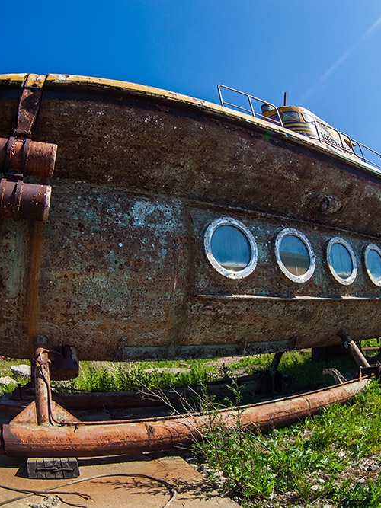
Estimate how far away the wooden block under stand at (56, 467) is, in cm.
294.3
